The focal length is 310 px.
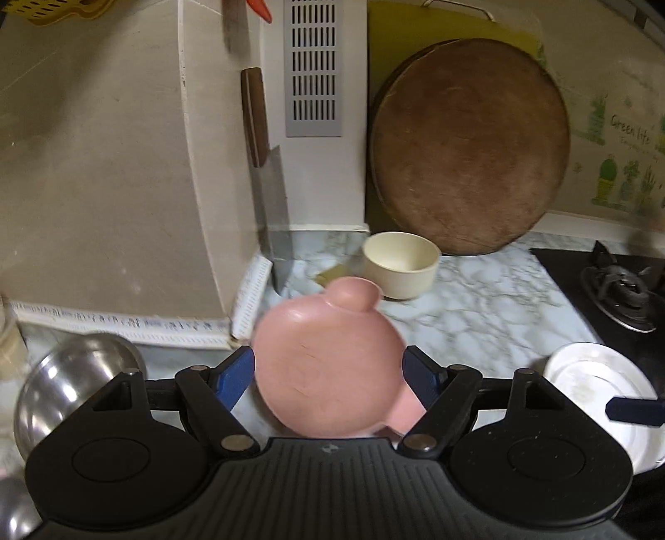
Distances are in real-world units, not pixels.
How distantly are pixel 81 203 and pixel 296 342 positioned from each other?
0.270 m

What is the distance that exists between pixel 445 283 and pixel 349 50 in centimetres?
36.3

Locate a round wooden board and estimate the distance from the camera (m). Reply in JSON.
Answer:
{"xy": [470, 146], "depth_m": 0.392}

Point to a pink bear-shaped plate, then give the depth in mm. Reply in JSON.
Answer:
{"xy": [324, 345], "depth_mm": 346}

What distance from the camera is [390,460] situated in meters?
0.054

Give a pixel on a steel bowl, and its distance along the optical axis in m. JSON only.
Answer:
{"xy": [71, 382], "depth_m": 0.246}

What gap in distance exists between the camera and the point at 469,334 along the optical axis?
36.0 cm

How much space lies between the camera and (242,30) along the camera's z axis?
9.71 inches

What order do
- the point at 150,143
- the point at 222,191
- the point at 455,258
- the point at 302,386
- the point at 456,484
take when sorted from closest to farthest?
the point at 456,484
the point at 150,143
the point at 222,191
the point at 302,386
the point at 455,258

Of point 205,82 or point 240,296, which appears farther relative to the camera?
point 240,296

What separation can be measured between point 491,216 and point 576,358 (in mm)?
276

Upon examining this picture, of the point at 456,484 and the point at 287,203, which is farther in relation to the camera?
the point at 287,203

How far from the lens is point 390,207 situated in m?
0.447

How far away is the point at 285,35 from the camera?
0.318 meters

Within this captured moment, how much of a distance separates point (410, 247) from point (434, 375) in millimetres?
371

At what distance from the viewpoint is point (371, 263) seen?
0.399 m

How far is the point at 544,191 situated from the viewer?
17.35 inches

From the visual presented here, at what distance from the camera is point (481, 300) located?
41.5 centimetres

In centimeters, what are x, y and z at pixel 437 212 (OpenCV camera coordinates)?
(16.9, -10.0, 45.8)

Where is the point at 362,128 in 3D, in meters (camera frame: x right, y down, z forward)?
(0.046, -0.204, 0.395)

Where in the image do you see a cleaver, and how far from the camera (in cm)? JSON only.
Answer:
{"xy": [270, 200], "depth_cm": 37.2}
